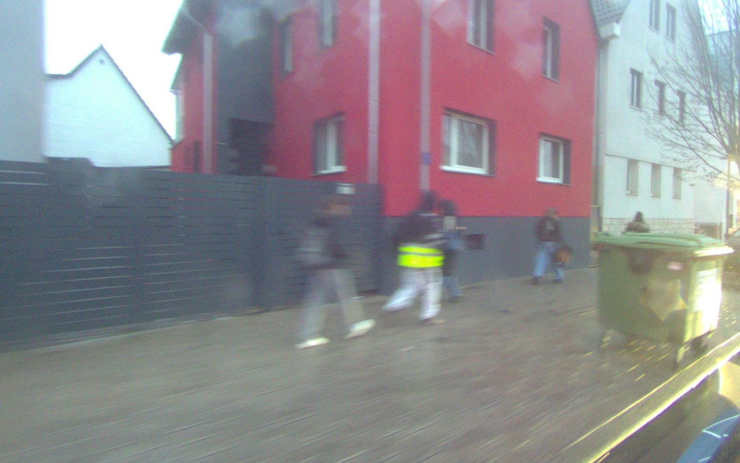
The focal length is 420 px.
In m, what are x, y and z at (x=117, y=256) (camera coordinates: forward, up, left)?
(4.90, -0.27, 2.88)

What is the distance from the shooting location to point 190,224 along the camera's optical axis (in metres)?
5.34

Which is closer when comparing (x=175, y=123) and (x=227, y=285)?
(x=227, y=285)

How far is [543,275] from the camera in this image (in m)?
9.20

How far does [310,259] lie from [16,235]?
9.68 ft

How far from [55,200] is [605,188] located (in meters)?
13.7

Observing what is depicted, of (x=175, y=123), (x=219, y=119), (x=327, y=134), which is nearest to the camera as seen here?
(x=327, y=134)

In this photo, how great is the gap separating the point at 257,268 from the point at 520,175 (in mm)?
6646

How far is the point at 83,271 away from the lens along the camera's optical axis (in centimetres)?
473

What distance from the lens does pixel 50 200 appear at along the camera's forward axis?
454 cm

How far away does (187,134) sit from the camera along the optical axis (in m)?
13.9

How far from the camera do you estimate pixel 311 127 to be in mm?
9812

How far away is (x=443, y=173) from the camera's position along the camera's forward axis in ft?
26.8

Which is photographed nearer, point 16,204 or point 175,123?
point 16,204

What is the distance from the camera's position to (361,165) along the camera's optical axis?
8019mm

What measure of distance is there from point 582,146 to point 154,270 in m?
11.1

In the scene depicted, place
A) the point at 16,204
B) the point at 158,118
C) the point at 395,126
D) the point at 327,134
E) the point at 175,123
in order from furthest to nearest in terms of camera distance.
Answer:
the point at 158,118 → the point at 175,123 → the point at 327,134 → the point at 395,126 → the point at 16,204

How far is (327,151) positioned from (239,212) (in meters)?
4.53

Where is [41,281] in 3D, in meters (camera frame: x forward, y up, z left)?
(4.55, -0.51, 3.48)

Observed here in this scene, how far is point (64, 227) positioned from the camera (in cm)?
460

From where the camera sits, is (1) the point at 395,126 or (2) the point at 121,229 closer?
(2) the point at 121,229

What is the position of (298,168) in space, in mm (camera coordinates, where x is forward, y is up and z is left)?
(10469, 1509, 1764)

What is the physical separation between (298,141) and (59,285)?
661 cm
